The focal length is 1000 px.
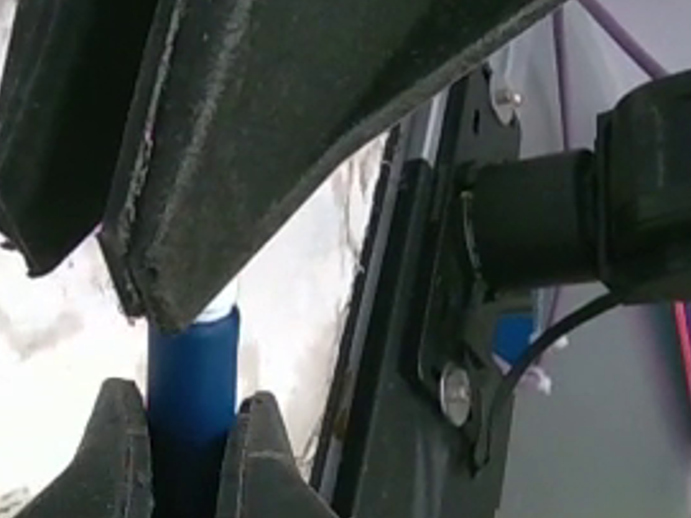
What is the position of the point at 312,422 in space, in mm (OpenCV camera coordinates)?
(-13, 59, 362)

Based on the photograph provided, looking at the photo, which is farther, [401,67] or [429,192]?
[429,192]

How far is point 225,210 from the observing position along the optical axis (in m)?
0.095

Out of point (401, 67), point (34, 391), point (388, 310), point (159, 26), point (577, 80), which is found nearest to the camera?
point (159, 26)

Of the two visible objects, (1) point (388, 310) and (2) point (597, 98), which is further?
(2) point (597, 98)

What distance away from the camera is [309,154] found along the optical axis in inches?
4.17

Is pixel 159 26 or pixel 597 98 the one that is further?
pixel 597 98

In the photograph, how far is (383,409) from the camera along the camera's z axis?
0.408m

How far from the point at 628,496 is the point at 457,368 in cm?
29.8

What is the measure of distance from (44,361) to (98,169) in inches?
6.46

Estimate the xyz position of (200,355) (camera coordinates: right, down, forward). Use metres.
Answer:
(-0.017, 0.011, 0.116)

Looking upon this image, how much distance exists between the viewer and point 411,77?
0.373ft

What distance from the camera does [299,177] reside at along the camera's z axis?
10.5 cm

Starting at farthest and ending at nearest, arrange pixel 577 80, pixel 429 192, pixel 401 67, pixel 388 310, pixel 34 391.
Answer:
pixel 577 80 > pixel 429 192 > pixel 388 310 > pixel 34 391 > pixel 401 67

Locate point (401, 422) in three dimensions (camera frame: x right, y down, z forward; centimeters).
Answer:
(2.2, 6.8, 41.9)

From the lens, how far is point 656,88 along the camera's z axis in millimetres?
429

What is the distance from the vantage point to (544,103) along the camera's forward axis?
25.12 inches

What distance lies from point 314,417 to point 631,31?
505 mm

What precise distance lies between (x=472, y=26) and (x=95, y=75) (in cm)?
4.6

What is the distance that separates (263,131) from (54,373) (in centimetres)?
17.7

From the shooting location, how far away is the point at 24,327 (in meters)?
0.246

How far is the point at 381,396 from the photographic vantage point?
1.344 feet

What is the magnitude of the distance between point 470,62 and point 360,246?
0.296m
